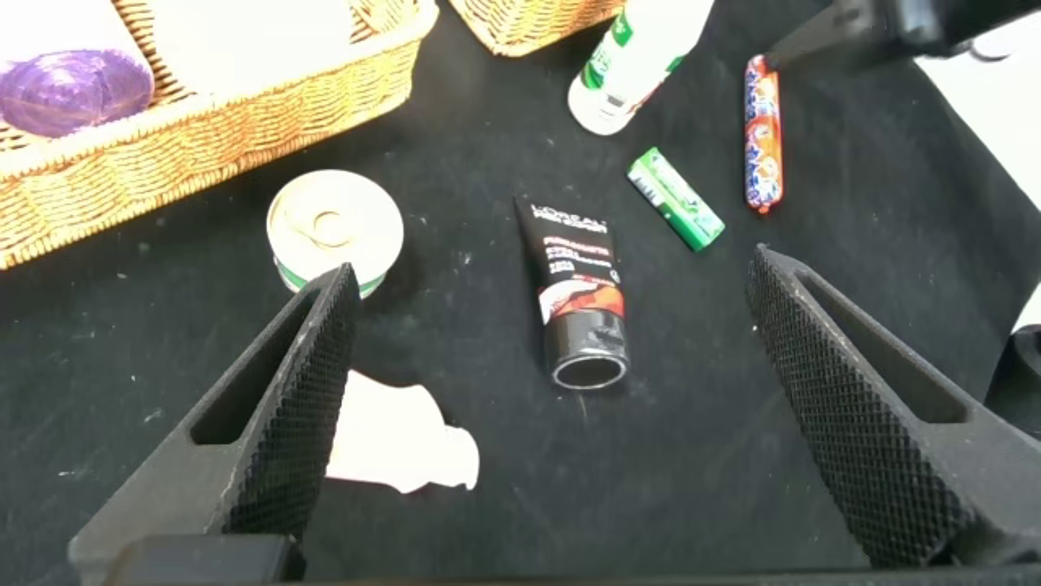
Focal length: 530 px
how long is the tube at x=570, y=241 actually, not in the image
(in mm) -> About 118 millimeters, I think.
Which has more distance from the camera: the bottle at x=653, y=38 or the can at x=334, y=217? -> The bottle is deeper.
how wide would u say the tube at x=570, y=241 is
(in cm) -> About 5 centimeters, judging by the image.
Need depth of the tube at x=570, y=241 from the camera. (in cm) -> About 33 centimeters.
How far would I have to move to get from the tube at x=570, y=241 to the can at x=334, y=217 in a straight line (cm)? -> It's about 14 centimeters.
